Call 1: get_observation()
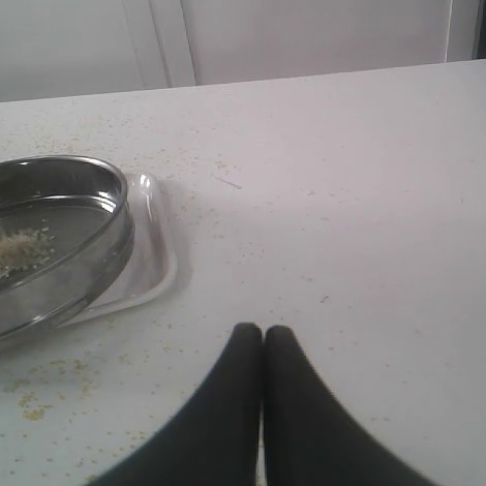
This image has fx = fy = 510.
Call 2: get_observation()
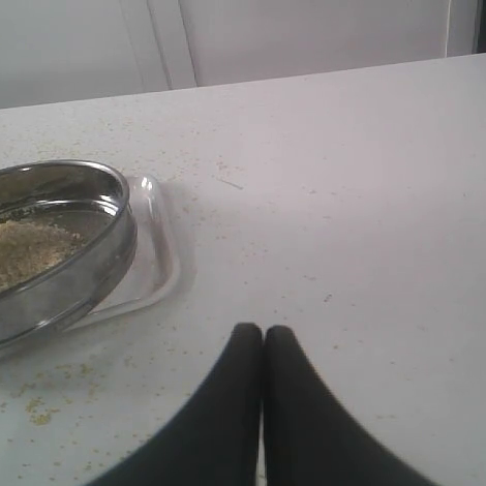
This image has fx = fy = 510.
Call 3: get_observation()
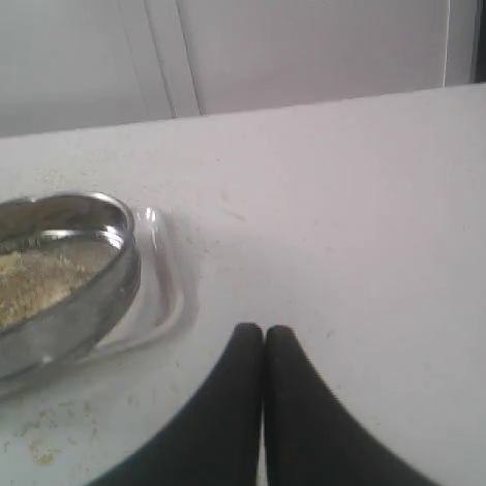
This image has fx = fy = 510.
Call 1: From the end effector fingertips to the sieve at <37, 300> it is ten inches.
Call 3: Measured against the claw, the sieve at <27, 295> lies left.
